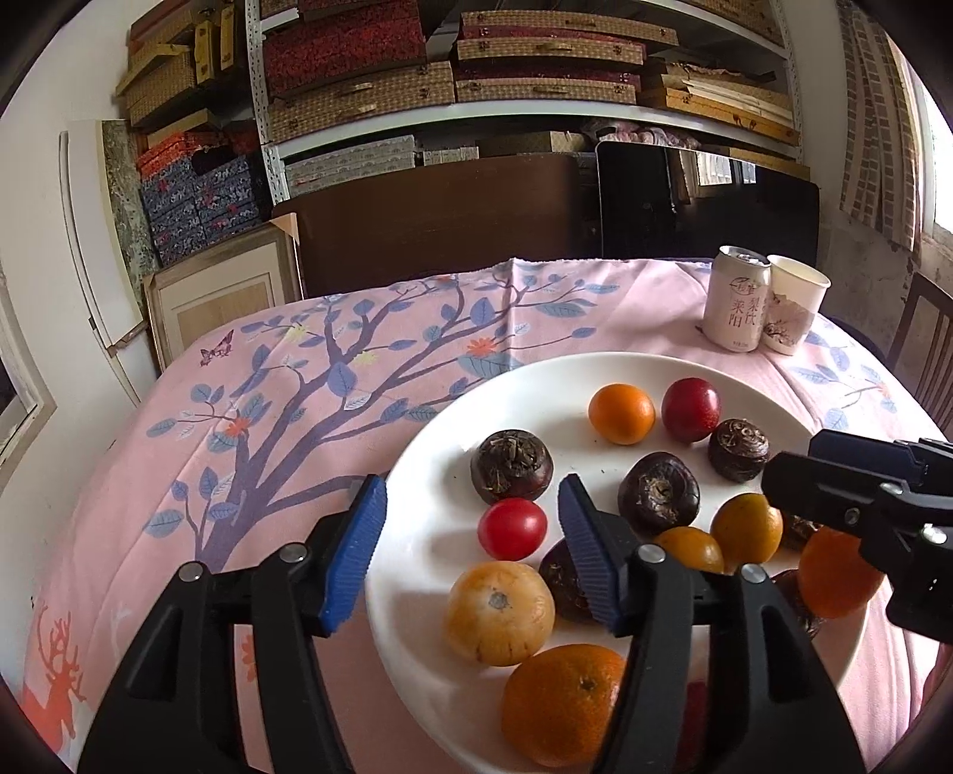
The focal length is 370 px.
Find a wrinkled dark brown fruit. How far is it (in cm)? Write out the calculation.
Position in the image: (511, 463)
Edge pixels: (470, 469), (552, 461)
Size in pixels = sqrt((552 - 470)^2 + (469 - 461)^2) = 82 px
Physical size: about 4.2 cm
Depth = focal length * physical size / size in pixels = 370 * 4.2 / 82 = 19.0 cm
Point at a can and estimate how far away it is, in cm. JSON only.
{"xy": [739, 286], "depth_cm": 24.5}
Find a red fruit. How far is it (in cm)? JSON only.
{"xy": [690, 404], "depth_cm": 18.4}
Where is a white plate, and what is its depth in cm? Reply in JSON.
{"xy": [428, 544], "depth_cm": 16.0}
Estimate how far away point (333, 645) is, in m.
0.131
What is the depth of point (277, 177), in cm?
83.4
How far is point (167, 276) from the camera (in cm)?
87.0
